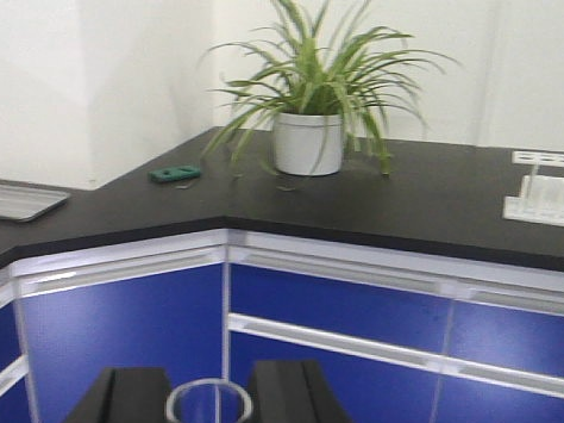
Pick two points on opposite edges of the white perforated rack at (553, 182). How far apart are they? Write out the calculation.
Actual size ≈ 12.5 cm
Opposite edges: (551, 224), (556, 154)
Size in the image = √((556 − 551)² + (224 − 154)²) = 70 px
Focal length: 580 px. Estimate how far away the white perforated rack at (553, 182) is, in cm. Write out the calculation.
Depth = focal length × actual size ÷ size in the image = 580 × 12.5 ÷ 70 = 103.6 cm
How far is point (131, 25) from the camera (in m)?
1.24
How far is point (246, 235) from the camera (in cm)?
108.2
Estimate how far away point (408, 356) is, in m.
1.06
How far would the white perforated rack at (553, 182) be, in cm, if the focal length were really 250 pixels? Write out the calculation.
Depth = focal length × actual size ÷ size in the image = 250 × 12.5 ÷ 70 = 44.6 cm
